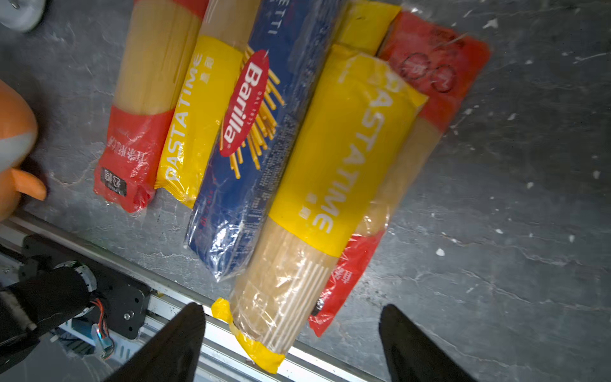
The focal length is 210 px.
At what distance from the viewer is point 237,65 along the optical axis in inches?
7.85

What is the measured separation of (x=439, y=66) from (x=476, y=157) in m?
0.091

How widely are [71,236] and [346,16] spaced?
0.421 m

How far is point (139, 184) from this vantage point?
0.232 metres

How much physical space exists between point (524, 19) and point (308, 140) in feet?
0.711

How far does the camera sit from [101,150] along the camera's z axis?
27.4 centimetres

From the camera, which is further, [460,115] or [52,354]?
[52,354]

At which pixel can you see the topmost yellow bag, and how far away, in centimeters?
(344, 149), 17.0 centimeters

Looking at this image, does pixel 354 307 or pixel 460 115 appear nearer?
pixel 460 115

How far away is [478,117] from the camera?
201mm

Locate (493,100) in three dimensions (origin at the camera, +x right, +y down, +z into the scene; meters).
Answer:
(0.186, -0.079, 0.198)

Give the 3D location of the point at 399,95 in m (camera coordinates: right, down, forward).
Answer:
(0.082, -0.069, 0.163)

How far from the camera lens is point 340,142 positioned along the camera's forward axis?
0.561 ft

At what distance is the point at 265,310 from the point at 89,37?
1.198ft

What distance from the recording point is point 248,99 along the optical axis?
169mm

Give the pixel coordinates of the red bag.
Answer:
(439, 66)

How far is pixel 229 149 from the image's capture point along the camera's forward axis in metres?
0.172

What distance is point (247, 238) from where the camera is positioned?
181 mm

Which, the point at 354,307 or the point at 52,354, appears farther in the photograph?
the point at 52,354
